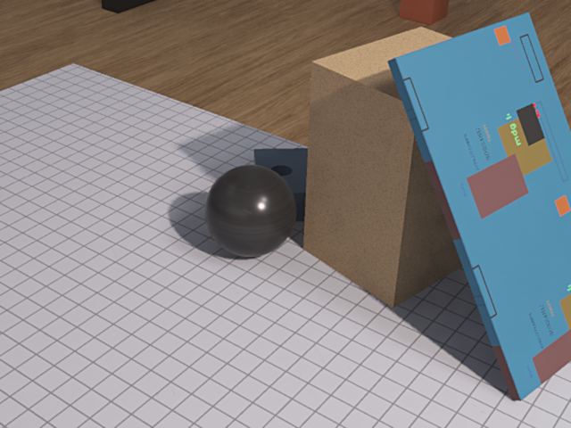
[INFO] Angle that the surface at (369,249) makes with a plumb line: 0°
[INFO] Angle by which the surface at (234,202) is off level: 50°
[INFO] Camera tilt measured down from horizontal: 32°
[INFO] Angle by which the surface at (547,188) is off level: 55°
